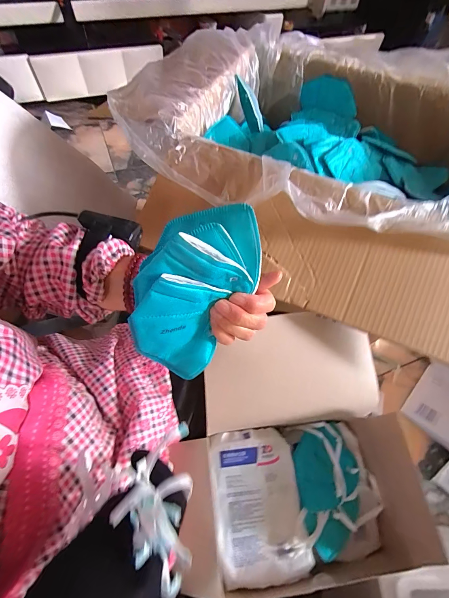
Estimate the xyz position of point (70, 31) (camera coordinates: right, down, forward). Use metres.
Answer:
(-0.625, -1.078, 1.150)

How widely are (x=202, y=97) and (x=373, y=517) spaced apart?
76.4 cm

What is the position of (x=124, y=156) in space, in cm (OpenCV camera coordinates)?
(-46.9, -65.9, 130.6)

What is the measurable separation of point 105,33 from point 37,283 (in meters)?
1.643

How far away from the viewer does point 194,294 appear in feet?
0.786

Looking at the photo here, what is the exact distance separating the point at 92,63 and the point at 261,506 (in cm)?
171.2

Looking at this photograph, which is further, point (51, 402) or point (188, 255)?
point (51, 402)

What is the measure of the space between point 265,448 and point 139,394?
0.726 ft

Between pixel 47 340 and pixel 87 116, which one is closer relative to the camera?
pixel 47 340

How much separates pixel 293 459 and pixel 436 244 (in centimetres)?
38.3

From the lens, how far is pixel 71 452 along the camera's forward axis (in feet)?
0.912

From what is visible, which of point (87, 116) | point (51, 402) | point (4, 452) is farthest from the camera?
point (87, 116)

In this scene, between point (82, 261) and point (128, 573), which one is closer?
point (128, 573)

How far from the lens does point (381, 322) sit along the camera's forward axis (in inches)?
15.81

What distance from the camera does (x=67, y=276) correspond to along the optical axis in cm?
29.5

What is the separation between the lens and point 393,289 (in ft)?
1.345

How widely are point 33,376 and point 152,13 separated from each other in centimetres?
170.2

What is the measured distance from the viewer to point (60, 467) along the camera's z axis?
26.4 centimetres

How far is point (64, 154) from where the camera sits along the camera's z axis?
0.658m

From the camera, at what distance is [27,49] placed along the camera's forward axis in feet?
3.828

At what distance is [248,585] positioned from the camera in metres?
0.358

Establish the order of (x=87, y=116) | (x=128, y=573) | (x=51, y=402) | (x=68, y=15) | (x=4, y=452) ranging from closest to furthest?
(x=128, y=573) → (x=4, y=452) → (x=51, y=402) → (x=68, y=15) → (x=87, y=116)

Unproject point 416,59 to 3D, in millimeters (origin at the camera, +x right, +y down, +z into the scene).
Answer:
(466, -582, 721)
